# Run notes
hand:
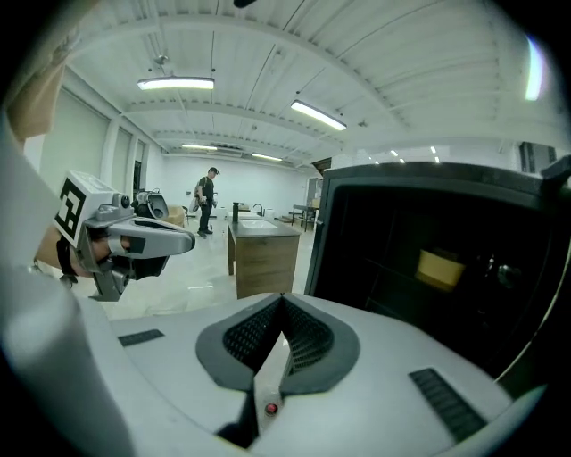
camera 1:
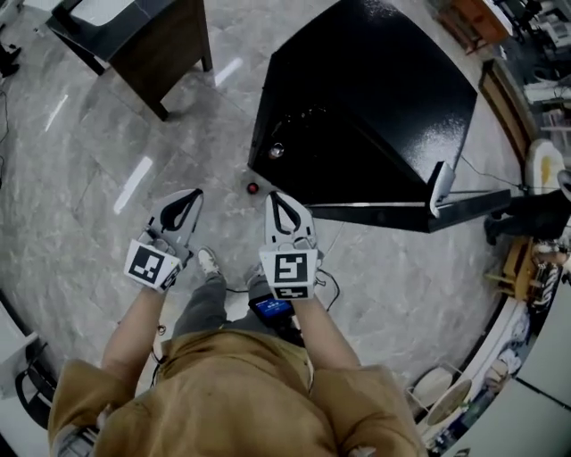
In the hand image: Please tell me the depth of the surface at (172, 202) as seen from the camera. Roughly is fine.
14 feet
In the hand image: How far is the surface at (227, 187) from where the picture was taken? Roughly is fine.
17 feet
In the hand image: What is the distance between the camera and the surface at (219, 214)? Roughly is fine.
17 feet
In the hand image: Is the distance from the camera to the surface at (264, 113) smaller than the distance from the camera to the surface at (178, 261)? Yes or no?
no
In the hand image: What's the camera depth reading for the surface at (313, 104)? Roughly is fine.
6 feet
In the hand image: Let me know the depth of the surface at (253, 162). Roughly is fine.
16 feet
